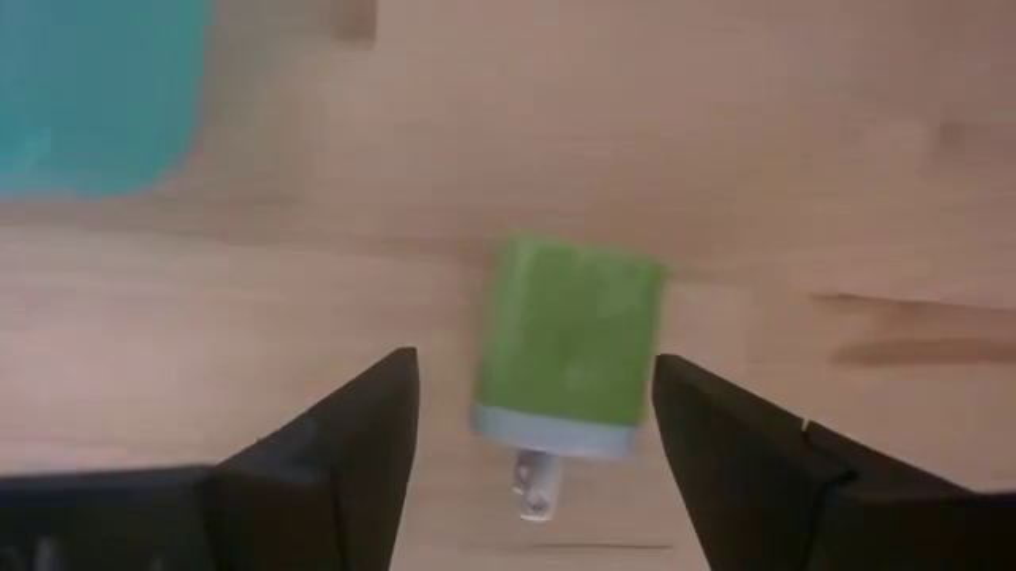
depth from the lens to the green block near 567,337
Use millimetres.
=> 104 mm
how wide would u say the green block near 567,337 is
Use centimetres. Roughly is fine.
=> 4 cm
